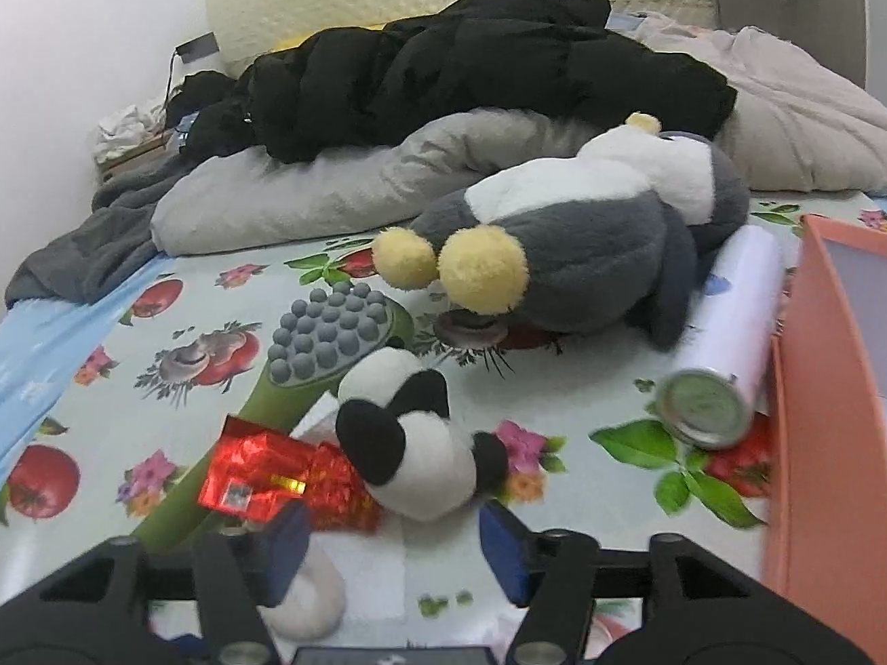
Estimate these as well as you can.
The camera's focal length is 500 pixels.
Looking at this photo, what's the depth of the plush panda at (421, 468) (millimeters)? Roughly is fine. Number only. 227
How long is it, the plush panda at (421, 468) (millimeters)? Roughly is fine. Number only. 95
